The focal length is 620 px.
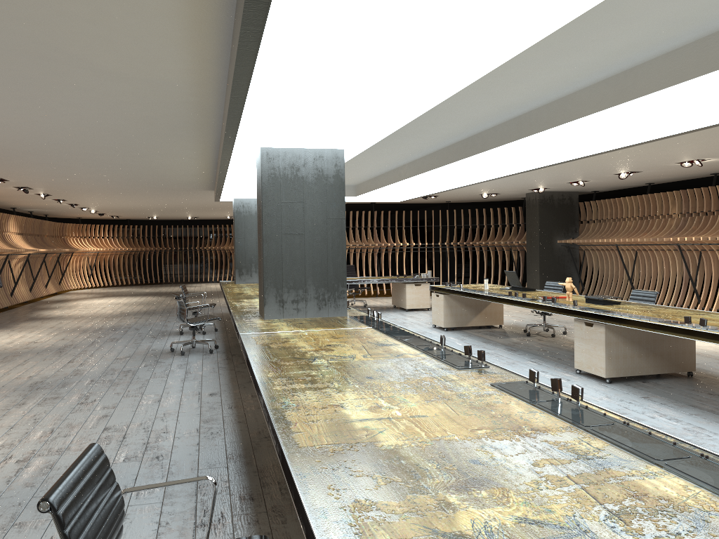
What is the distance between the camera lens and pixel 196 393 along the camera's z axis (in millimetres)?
6432

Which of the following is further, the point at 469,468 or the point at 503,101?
the point at 503,101

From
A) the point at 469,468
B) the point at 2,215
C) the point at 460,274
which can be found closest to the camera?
the point at 469,468

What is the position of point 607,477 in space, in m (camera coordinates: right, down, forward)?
(0.79, 0.70, 1.98)

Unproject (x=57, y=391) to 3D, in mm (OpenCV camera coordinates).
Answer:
(-3197, 1412, 6601)

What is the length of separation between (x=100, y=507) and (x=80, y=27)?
2.82m

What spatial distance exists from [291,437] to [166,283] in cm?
2661

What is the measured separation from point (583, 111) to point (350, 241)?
13.1m

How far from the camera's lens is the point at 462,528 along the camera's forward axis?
1648mm

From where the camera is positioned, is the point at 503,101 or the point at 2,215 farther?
the point at 2,215

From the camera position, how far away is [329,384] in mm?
3380

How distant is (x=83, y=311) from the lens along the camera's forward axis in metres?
15.2

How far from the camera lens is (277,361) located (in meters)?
4.11

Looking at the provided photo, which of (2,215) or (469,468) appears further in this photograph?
(2,215)

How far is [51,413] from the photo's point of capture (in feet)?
18.8

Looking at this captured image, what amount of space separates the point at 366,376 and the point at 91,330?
31.0 ft

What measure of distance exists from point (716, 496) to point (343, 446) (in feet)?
4.00

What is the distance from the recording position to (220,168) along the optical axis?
807cm

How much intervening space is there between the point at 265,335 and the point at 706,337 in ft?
12.4

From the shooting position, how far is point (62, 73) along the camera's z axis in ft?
14.7

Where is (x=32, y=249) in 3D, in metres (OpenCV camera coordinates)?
(-8.64, -0.25, 16.46)

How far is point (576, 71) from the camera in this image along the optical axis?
4629 mm

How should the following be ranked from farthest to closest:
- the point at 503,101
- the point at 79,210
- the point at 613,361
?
the point at 79,210, the point at 613,361, the point at 503,101
